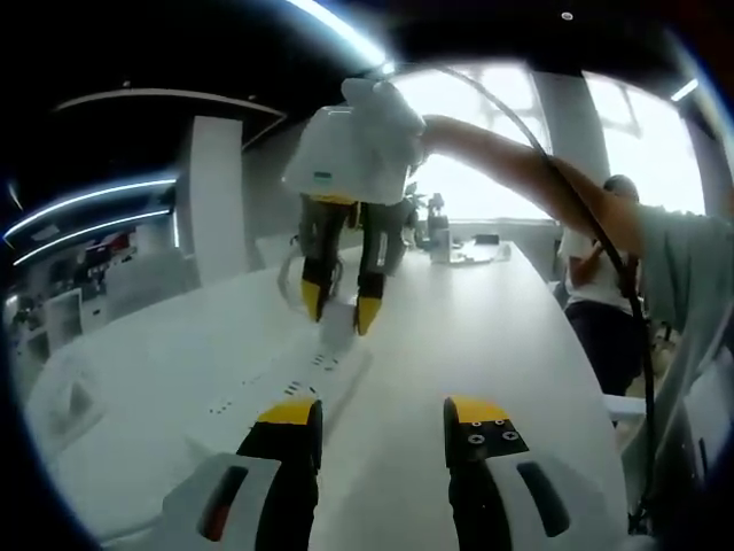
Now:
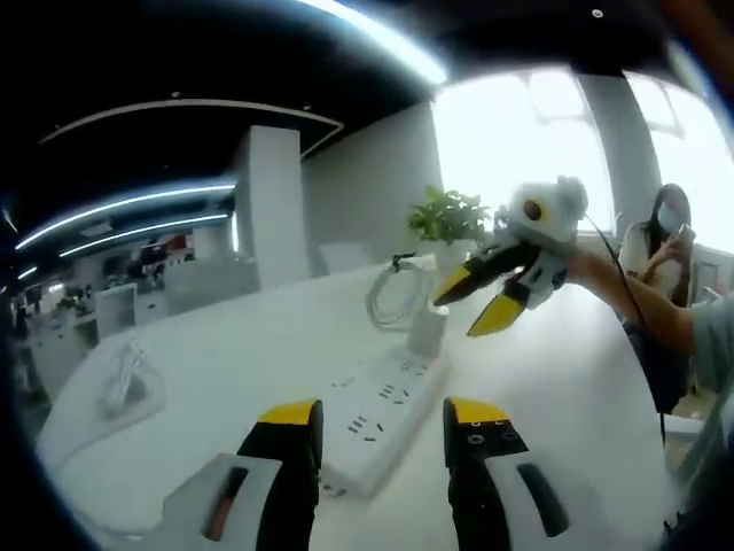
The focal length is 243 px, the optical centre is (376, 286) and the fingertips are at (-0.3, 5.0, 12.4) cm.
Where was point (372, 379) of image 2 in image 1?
[282, 371]
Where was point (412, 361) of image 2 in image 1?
[324, 352]
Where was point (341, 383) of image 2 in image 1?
[250, 381]
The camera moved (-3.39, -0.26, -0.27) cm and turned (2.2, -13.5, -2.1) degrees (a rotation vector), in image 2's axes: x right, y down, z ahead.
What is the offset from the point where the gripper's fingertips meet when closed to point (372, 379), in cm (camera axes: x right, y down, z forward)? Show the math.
Same point in image 1: (282, 371)
Lens distortion: too large to triangulate
Estimated depth: about 21.3 cm
Right of the camera: about -0.4 cm
Down from the camera: about 8.5 cm
Offset = (right, down, depth) - fingertips = (-0.4, 8.5, 21.3) - (-0.3, 5.0, 12.4) = (-0.1, 3.5, 8.9) cm
Between the fingers? no
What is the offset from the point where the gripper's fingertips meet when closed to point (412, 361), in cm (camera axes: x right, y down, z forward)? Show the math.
Same point in image 1: (324, 352)
Lens distortion: too large to triangulate
Estimated depth: about 24.4 cm
Right of the camera: about 3.8 cm
Down from the camera: about 7.7 cm
Offset = (right, down, depth) - fingertips = (3.8, 7.7, 24.4) - (-0.3, 5.0, 12.4) = (4.1, 2.7, 12.0) cm
Between the fingers? no
